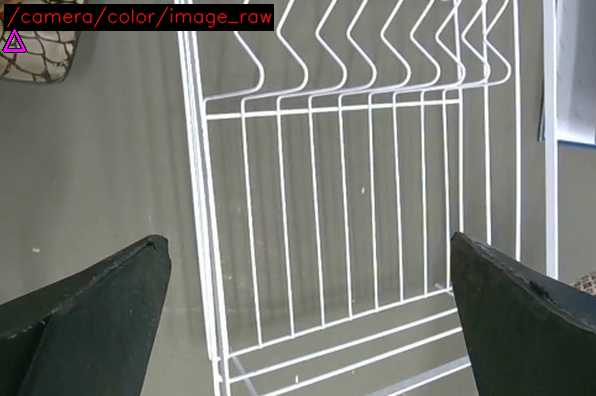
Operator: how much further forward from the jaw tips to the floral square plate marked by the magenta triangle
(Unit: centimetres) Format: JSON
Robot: {"value_cm": 18.7}
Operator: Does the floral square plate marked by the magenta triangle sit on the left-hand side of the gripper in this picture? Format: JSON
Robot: {"value": true}
